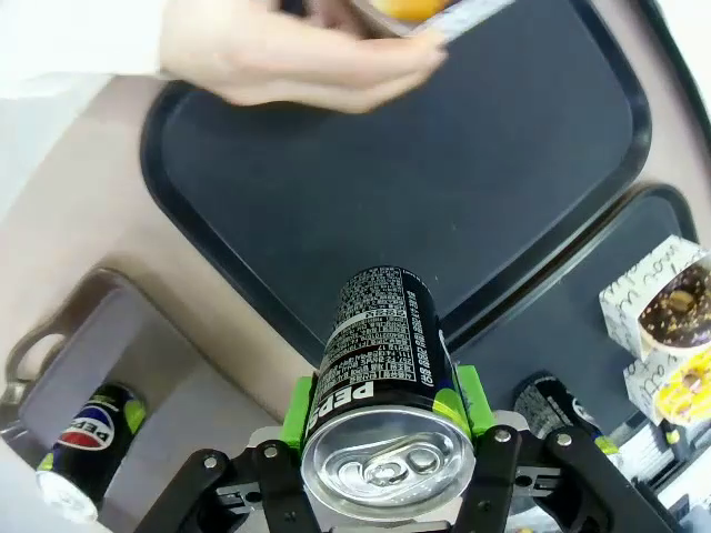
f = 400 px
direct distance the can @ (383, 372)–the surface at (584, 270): 0.26 m.
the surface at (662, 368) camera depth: 0.31 m.
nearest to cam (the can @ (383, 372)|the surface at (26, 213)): The can @ (383, 372).
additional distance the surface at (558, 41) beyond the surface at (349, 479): 0.13 m.
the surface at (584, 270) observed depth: 0.30 m.
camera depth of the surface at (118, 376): 0.29 m.
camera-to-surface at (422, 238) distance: 0.27 m.
